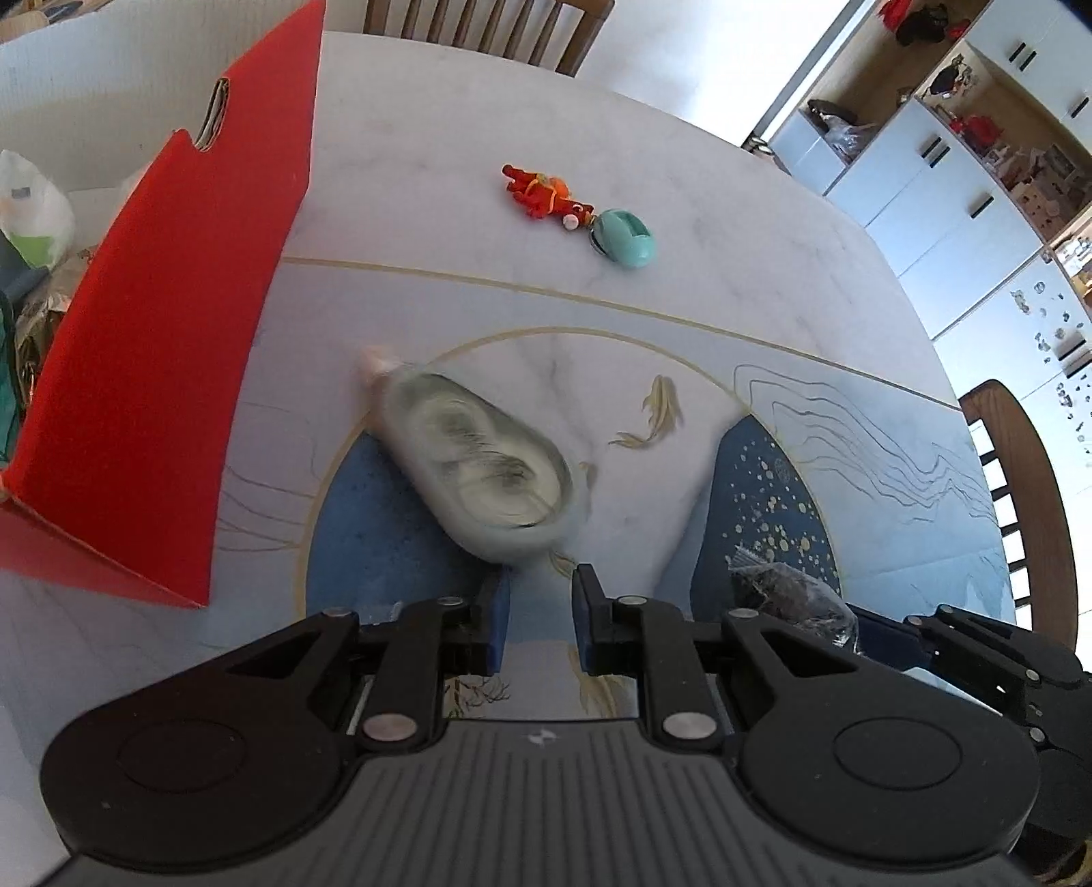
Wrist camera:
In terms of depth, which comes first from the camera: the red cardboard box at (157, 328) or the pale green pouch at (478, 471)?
red cardboard box

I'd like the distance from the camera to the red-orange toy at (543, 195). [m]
0.256

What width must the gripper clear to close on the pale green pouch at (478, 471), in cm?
4.0

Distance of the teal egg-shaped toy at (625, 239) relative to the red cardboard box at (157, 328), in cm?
22.6

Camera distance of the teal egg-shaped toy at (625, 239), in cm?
25.2

